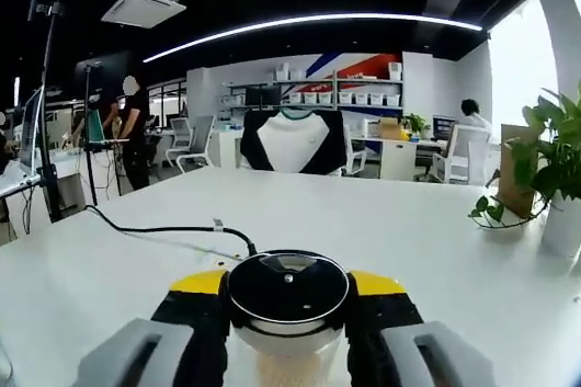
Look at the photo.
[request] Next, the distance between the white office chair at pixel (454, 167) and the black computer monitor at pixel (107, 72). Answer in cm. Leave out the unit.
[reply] 294.7
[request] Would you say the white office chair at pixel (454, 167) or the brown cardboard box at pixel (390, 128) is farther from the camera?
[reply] brown cardboard box
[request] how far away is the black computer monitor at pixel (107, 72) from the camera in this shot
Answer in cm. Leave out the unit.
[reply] 128.3
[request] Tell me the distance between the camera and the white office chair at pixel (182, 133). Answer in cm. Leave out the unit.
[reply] 333.2
